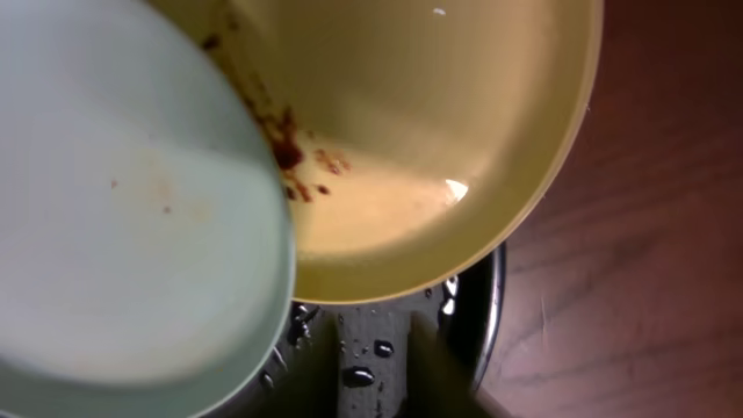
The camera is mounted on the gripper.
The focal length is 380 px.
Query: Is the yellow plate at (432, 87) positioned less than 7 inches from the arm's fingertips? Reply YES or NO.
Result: YES.
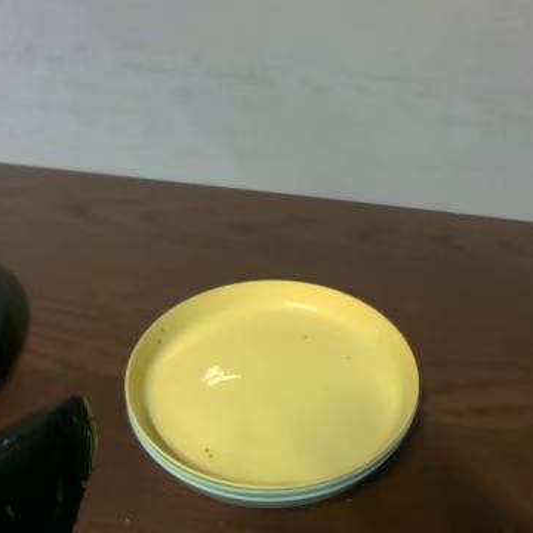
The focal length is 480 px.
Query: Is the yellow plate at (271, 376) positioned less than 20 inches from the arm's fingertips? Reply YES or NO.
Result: YES.
